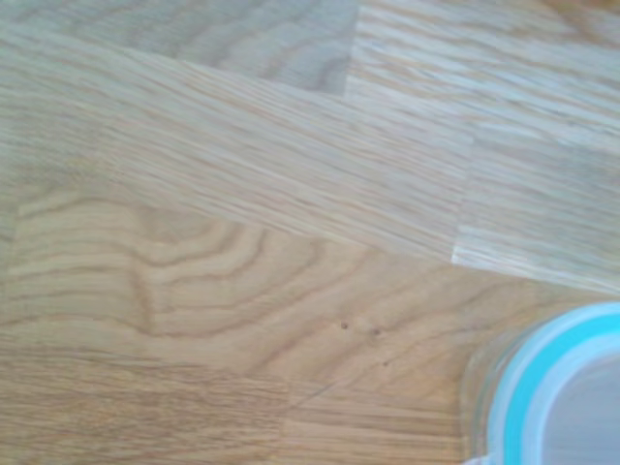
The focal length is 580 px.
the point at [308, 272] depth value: 8.2 inches.
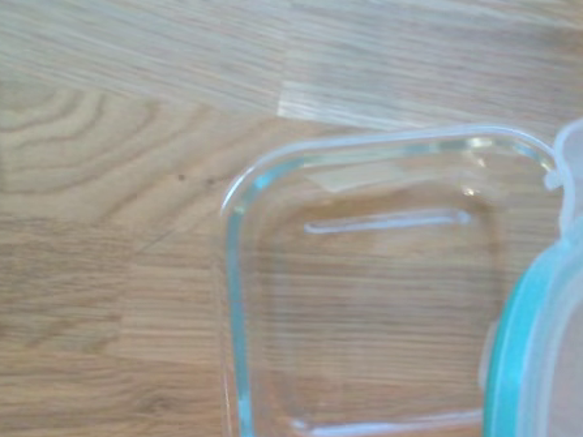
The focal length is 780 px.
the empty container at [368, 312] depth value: 12.4 inches.
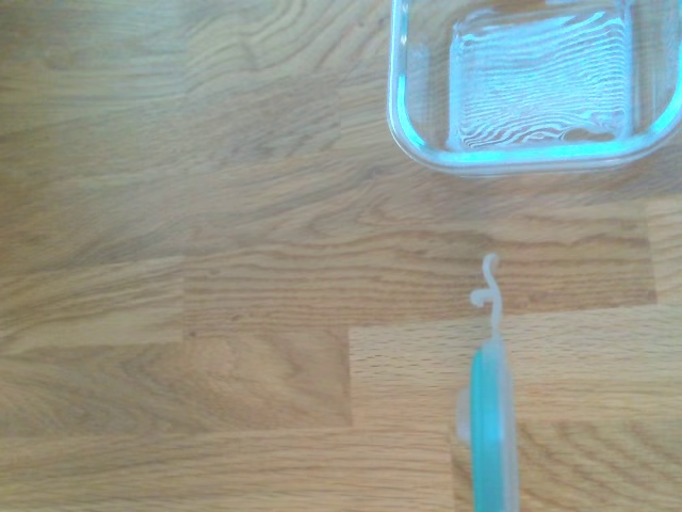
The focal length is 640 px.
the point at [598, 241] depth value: 12.1 inches.
